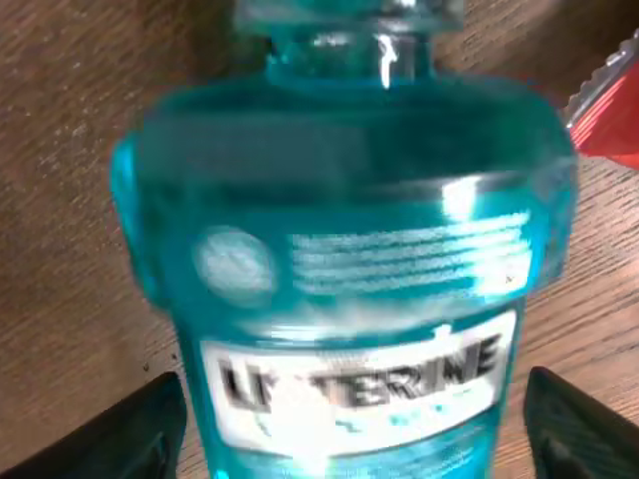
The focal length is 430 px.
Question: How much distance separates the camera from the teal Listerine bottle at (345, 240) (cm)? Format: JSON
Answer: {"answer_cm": 6.0}

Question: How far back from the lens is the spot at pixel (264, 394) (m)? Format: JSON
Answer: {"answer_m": 0.079}

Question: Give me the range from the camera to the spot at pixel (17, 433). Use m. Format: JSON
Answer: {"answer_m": 0.146}

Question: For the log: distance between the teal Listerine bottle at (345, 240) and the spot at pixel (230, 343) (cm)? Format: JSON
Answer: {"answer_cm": 2.9}

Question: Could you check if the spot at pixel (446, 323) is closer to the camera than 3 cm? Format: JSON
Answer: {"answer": false}

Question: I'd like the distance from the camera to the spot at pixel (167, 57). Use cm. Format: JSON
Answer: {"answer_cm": 8.7}

